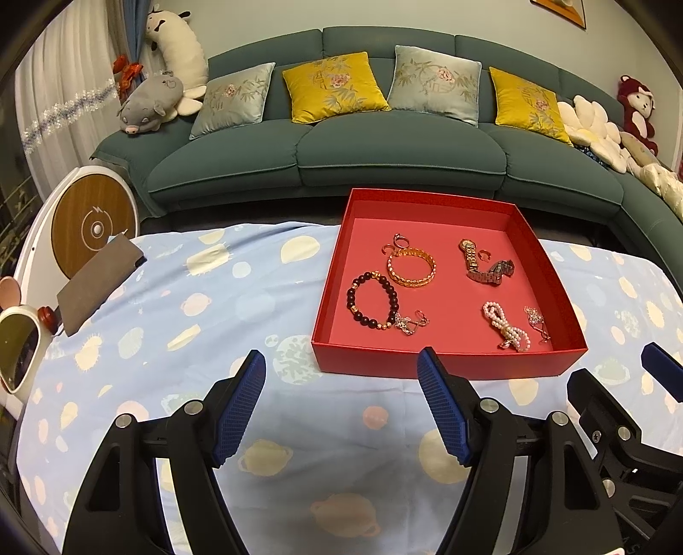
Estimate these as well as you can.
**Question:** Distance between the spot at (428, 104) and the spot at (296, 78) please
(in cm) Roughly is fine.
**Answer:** Close to 60 centimeters.

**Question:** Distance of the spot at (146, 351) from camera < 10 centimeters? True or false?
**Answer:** False.

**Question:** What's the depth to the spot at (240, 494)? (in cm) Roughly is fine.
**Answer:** Somewhere near 14 centimeters.

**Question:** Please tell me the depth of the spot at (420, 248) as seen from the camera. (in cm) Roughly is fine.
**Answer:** 32 centimeters, roughly.

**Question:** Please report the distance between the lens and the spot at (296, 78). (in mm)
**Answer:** Approximately 911 millimeters.

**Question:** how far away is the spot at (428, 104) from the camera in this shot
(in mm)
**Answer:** Approximately 889 millimeters.

